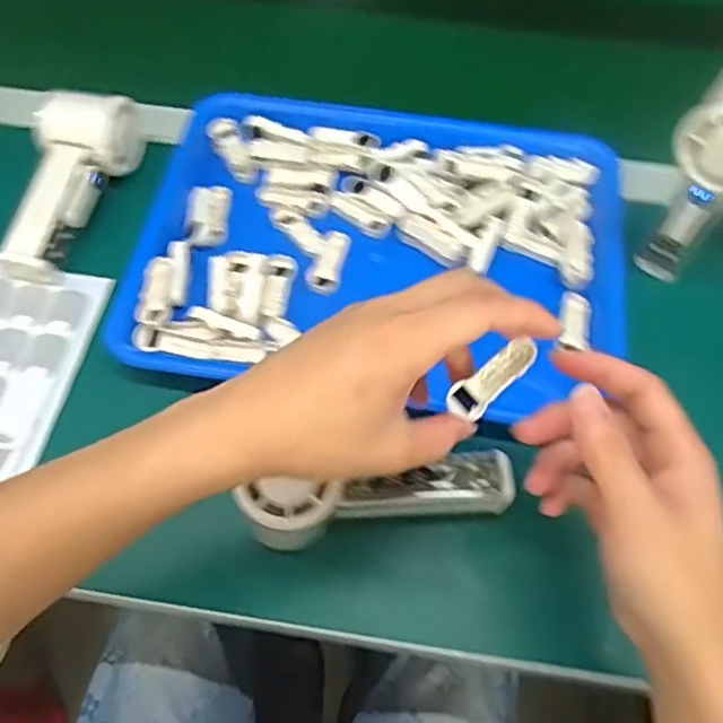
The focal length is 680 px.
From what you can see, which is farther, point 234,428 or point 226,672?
point 226,672

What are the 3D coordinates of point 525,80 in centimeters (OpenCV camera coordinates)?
(18.7, -31.9, 77.2)

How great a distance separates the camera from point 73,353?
463 millimetres

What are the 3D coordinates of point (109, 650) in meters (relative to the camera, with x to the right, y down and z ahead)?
(-0.198, 0.226, 0.533)

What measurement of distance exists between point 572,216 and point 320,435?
32.7 cm

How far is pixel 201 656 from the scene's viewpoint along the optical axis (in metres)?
0.524

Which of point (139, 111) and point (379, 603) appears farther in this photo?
point (139, 111)

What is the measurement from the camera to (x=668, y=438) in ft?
1.001

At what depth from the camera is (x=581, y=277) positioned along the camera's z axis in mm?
481

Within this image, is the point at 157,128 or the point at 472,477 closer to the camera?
the point at 472,477

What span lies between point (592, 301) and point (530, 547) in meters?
0.176

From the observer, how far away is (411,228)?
0.500 m

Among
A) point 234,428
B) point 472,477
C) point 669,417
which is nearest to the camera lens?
point 234,428

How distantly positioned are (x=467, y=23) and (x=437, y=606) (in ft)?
2.099

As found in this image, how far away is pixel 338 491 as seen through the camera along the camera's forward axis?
1.197ft

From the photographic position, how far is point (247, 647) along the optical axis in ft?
1.840

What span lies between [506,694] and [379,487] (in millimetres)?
263

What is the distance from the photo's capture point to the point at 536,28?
759 millimetres

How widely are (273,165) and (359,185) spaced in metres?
0.072

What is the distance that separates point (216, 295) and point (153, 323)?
1.81 inches

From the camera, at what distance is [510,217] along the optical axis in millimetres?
497

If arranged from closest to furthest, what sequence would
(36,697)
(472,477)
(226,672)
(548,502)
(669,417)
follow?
(669,417) → (548,502) → (472,477) → (226,672) → (36,697)

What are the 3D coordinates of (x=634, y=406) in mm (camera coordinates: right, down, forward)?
(127, 21, 316)
